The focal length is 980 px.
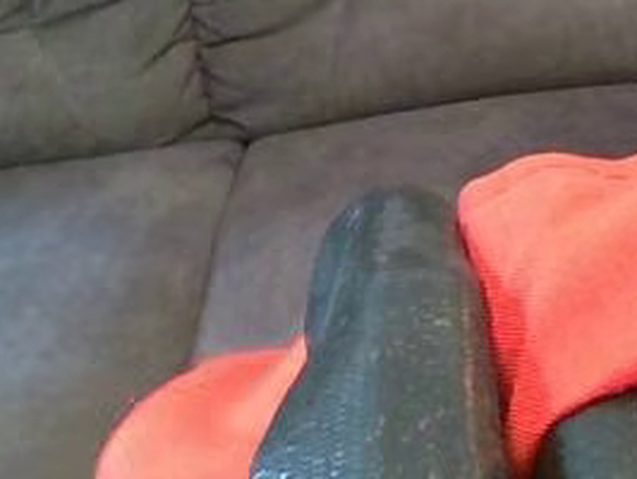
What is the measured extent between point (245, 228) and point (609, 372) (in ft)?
2.367

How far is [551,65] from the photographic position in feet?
2.807

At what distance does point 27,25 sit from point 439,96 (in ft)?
1.259

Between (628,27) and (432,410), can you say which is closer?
(432,410)

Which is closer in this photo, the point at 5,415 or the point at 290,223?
the point at 5,415

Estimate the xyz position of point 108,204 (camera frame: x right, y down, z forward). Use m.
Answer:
(-0.173, -0.030, 0.832)

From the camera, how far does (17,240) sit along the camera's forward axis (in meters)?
0.799

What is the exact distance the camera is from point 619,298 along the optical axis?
0.061 m

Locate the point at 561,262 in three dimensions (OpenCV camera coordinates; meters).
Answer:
(0.017, 0.002, 0.066)

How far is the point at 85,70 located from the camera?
91.2 cm

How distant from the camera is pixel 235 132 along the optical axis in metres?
0.936

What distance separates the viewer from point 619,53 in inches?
33.37

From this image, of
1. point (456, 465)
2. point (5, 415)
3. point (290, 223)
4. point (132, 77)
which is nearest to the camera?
point (456, 465)

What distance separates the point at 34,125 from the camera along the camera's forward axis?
920 mm

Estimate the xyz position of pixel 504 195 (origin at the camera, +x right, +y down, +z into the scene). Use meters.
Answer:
(0.017, -0.004, 0.085)

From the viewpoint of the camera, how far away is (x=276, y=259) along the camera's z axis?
720mm

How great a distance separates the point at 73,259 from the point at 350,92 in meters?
0.293

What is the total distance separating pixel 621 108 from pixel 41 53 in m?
0.527

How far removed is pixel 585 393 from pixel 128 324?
651mm

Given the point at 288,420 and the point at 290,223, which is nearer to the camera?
the point at 288,420

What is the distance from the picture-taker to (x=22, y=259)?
2.531ft

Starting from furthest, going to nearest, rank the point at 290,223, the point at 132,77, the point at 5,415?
the point at 132,77, the point at 290,223, the point at 5,415

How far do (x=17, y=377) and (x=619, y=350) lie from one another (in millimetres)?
638
